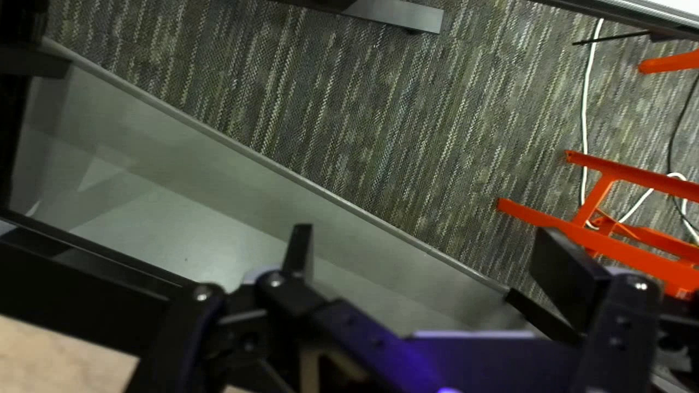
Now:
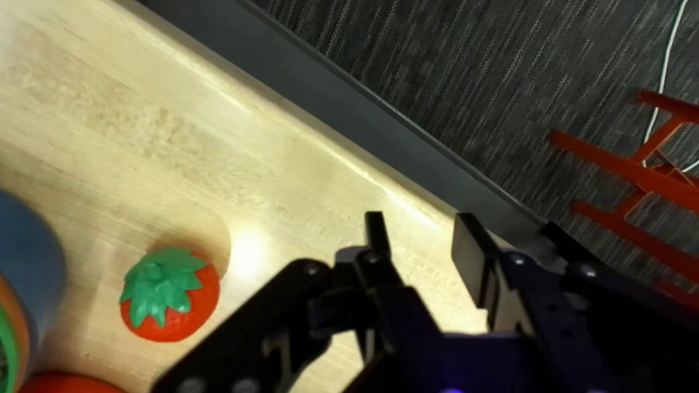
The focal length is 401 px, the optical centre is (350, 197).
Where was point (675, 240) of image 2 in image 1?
hidden
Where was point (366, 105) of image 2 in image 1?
[310, 197]
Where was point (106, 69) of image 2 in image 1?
out of view
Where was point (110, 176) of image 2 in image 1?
out of view
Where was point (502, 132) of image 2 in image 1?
[449, 206]
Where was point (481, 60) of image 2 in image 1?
[418, 141]
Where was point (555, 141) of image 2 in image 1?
[501, 209]
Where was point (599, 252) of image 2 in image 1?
hidden
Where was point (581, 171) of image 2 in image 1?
[530, 233]
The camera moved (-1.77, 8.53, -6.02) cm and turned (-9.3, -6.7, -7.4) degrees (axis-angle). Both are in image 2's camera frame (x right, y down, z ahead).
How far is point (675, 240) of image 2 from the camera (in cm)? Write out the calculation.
In image 1: hidden, so can't triangulate
Estimated depth: about 146.1 cm
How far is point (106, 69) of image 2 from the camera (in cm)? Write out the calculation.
In image 1: out of view, so can't triangulate
Estimated depth: about 17.7 cm
